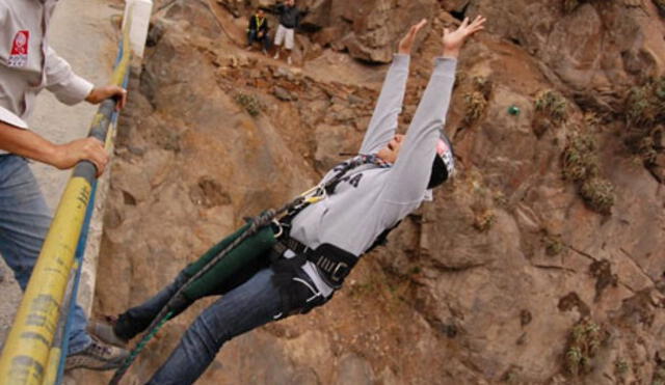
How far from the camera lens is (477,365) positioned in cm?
958

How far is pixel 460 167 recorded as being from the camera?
32.8 ft

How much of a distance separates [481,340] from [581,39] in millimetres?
6724

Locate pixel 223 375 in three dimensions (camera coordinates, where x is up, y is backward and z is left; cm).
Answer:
(-219, -632, 130)

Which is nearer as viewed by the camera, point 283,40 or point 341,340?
point 341,340

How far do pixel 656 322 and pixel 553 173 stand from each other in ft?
12.9

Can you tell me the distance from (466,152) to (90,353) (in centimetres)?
835

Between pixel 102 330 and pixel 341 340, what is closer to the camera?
pixel 102 330

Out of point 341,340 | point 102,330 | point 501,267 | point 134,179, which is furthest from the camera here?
point 501,267

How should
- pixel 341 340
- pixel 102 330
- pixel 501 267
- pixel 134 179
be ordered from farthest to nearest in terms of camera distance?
pixel 501 267
pixel 341 340
pixel 134 179
pixel 102 330

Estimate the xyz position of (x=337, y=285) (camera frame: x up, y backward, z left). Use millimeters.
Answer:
(-474, -2674, -24)

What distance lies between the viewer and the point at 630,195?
10.9 m

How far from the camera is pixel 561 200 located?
10.5 metres

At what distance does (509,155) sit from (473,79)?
162cm

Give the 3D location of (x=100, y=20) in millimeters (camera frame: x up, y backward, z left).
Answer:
(2833, -8672, 3814)

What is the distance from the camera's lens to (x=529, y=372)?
32.4 ft

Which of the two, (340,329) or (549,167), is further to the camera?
(549,167)

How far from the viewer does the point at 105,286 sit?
5152mm

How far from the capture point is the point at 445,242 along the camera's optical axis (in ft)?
31.5

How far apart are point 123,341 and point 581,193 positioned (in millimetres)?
9652

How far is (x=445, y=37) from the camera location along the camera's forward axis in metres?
2.66

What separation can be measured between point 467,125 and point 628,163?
3.79m

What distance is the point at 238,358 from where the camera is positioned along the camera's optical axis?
654 cm
